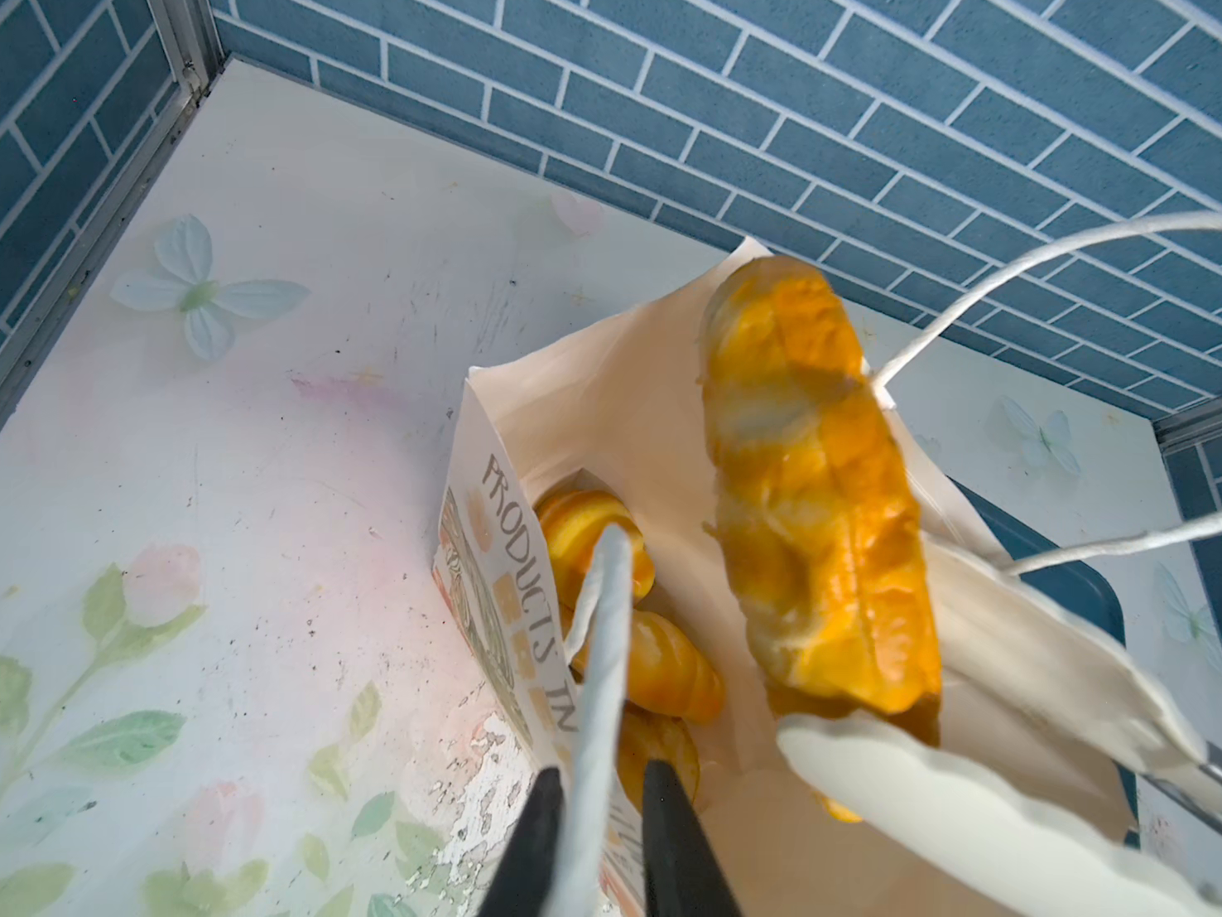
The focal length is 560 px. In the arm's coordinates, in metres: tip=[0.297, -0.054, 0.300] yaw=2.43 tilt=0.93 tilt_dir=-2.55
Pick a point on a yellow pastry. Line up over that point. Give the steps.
Yellow pastry: pixel (576, 514)
Going straight down, the gripper lands at: (598, 788)
Error right in the image ~ 0.053 m, after correcting for the viewing angle (in raw pixels, the point is left of the landing spot)
Error up in the image ~ 0.113 m
Image right, in the arm's axes = (cos(yaw), sin(yaw)) = (cos(2.43), sin(2.43)) = (-0.757, 0.653)
Image up, in the arm's axes = (-sin(yaw), cos(yaw)) = (-0.653, -0.757)
Move = error right * image right + error up * image up = 0.053 * (-0.757, 0.653) + 0.113 * (-0.653, -0.757) = (-0.114, -0.051) m
Target = tip + move = (0.297, -0.054) + (-0.114, -0.051) = (0.183, -0.105) m
Distance to move = sqrt((-0.114)**2 + (-0.051)**2) = 0.125 m
Lined up before moving (within 0.02 m)? 0.125 >= 0.02, so no
